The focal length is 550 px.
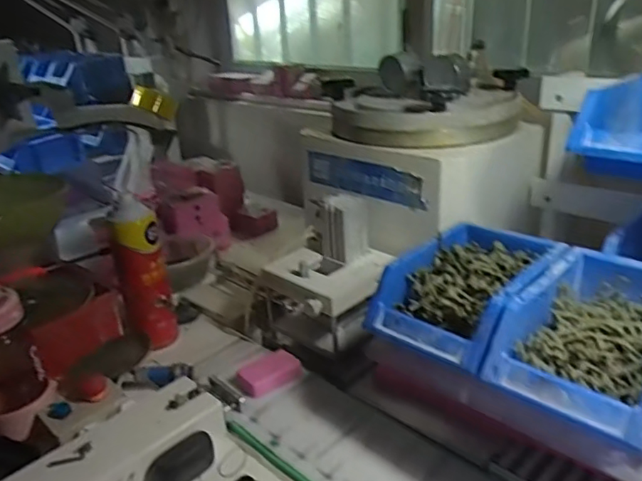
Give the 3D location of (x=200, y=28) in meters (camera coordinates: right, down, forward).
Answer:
(-0.353, -0.619, 1.612)

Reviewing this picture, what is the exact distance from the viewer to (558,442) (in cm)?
41.9

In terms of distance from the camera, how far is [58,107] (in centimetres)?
104.8

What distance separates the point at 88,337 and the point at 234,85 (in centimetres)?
88.3

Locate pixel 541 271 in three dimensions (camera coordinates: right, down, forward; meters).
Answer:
(0.199, 0.028, 0.497)

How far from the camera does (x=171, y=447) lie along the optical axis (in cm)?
53.7

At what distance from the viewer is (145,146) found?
1221 millimetres

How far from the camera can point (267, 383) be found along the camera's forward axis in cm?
63.6

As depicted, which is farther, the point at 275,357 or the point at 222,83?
the point at 222,83

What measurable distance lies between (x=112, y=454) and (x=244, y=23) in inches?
50.87

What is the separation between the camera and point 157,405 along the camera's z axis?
0.574m

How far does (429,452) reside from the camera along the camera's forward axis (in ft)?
1.798

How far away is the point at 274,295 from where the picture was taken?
77.1cm

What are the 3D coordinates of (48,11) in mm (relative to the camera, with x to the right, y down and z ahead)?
(-655, -552, 1327)

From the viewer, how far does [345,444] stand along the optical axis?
562mm

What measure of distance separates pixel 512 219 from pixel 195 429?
48.8cm

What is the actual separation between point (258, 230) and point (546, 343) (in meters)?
0.710

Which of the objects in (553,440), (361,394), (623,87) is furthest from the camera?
(361,394)

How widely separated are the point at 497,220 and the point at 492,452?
0.306 m

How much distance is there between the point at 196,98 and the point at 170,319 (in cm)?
89.2

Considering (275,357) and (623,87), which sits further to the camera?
(275,357)

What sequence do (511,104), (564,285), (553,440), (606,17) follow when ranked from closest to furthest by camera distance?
(553,440), (564,285), (511,104), (606,17)

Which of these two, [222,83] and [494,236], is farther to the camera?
[222,83]
